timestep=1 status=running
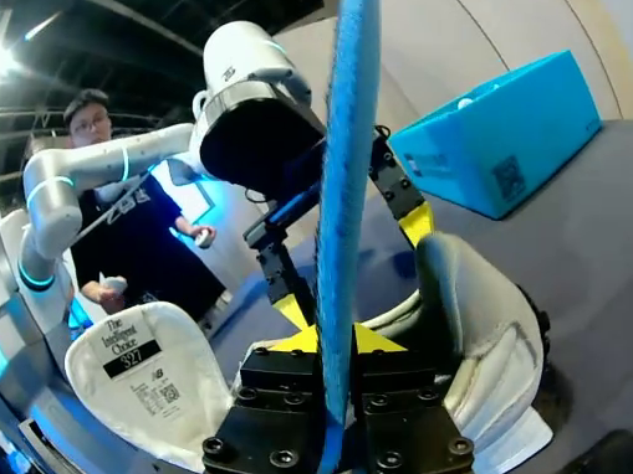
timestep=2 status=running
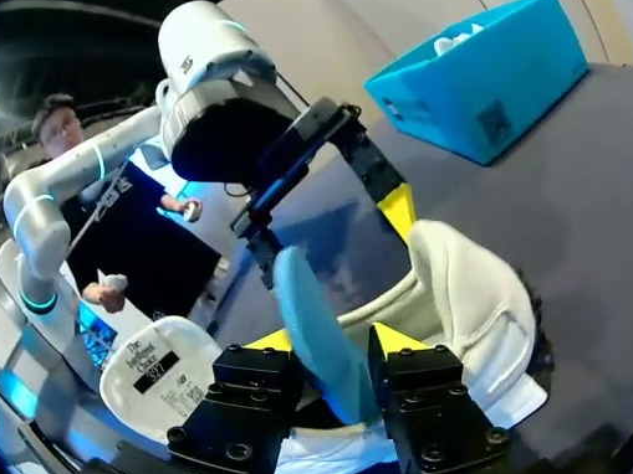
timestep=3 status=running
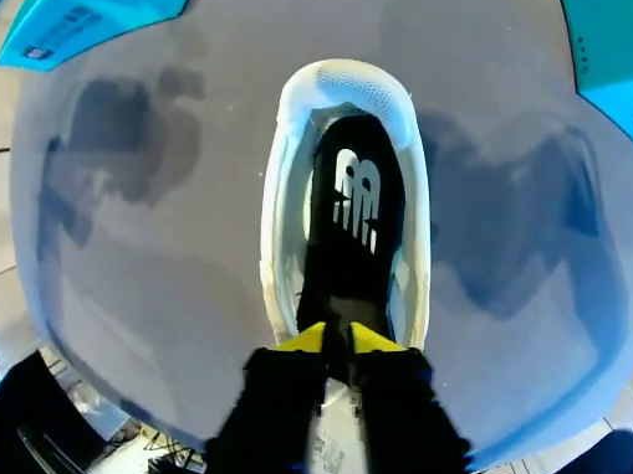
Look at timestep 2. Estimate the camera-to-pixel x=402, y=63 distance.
491 mm
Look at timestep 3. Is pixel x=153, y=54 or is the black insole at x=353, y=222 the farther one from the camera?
pixel x=153, y=54
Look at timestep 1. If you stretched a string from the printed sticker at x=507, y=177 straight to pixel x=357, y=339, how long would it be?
277 mm
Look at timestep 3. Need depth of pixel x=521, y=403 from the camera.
228 mm
